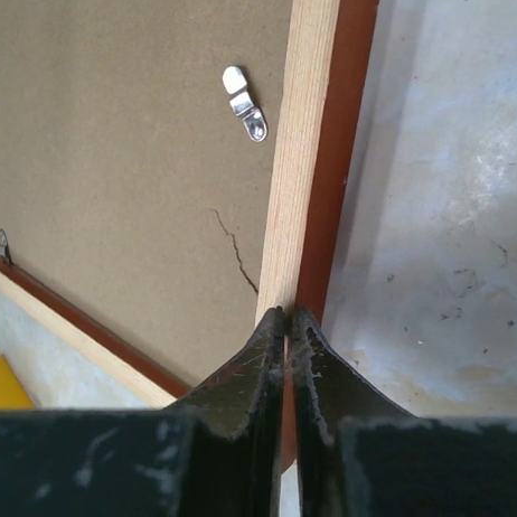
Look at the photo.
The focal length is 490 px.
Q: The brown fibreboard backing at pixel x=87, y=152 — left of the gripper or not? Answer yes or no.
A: Yes.
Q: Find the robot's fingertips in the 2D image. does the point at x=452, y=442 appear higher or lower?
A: In the 2D image, the point at x=452, y=442 appears lower than the robot's fingertips.
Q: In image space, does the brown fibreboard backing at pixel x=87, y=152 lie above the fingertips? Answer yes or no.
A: Yes.
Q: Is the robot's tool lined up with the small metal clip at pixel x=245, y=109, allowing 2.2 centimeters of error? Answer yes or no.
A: No.
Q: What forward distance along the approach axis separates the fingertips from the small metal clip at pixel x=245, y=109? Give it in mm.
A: Around 55 millimeters to go.
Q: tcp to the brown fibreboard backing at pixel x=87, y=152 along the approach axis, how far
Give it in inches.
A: The brown fibreboard backing at pixel x=87, y=152: 3.7 inches.
